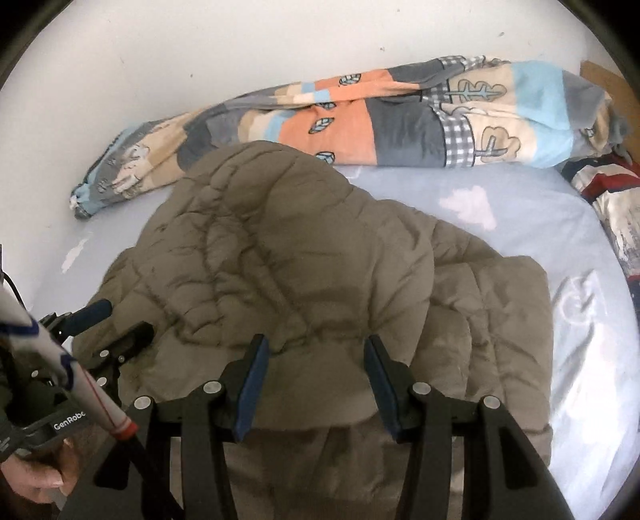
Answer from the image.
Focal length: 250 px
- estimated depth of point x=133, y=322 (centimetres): 15.7
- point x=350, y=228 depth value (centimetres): 15.8
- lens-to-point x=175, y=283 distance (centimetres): 15.6
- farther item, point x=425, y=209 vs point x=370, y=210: point x=425, y=209
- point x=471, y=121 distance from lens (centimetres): 28.6
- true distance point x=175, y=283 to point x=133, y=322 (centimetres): 5.8
